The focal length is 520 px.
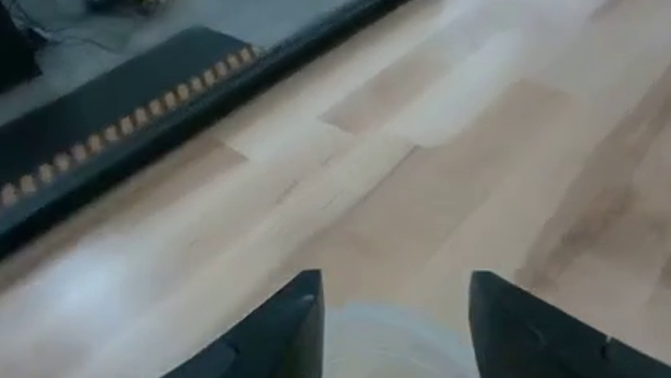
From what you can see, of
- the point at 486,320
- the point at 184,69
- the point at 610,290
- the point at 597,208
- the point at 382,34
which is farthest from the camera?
the point at 184,69

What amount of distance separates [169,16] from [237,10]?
36.7 cm

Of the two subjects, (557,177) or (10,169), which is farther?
(10,169)

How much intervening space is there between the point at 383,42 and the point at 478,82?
0.349 ft

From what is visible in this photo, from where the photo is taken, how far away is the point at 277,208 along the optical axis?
32.8cm

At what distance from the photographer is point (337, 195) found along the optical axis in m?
0.331

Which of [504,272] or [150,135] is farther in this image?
[150,135]

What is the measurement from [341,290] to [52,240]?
19.1cm

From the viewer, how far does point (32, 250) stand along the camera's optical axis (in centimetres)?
32.6

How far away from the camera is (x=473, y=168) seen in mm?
335

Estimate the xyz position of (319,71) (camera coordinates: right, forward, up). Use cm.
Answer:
(-1.3, 44.5, 9.9)

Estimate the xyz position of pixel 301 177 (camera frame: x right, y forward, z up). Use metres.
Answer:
(-0.022, 0.349, 0.007)

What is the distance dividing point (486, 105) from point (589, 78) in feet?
0.290

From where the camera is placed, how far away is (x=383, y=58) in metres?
0.452

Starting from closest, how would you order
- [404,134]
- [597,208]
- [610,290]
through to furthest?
[610,290], [597,208], [404,134]

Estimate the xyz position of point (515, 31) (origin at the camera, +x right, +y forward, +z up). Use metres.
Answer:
(0.161, 0.462, 0.140)

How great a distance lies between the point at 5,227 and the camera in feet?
1.042

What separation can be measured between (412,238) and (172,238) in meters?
0.144

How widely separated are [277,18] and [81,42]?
975 millimetres

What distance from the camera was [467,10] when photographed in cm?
50.2

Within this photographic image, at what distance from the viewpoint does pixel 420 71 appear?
0.430 metres

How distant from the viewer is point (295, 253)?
298 millimetres

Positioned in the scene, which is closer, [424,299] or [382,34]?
[424,299]
